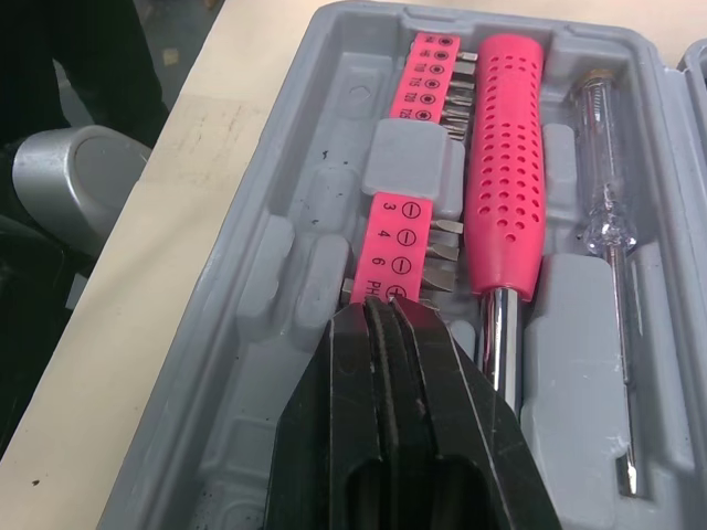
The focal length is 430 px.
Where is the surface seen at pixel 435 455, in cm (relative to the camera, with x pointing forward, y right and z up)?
(5.4, 1.0, -2.4)

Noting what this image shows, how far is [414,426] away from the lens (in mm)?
57

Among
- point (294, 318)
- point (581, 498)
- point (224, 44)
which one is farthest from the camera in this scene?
point (224, 44)

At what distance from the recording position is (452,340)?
0.075 m

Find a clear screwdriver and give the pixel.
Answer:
(605, 220)

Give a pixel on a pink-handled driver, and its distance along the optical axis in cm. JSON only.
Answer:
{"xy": [499, 156], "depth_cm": 11.7}

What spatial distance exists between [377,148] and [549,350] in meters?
0.067

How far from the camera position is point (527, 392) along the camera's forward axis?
0.092 metres

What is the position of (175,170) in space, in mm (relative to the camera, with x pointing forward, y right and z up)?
(139, -57, 30)

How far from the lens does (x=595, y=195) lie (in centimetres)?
11.8

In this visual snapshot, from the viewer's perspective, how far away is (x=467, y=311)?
0.106 metres

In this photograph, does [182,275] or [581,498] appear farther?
[182,275]

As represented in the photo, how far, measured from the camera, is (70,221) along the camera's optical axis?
0.896 ft

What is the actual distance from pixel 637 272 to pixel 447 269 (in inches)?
1.76

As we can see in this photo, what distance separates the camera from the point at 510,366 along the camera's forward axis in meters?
0.093

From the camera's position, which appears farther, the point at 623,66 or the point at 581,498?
the point at 623,66

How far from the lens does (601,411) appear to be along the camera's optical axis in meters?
0.087

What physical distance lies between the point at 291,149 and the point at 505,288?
6.8 centimetres

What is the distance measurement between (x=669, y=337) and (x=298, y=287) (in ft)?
0.278
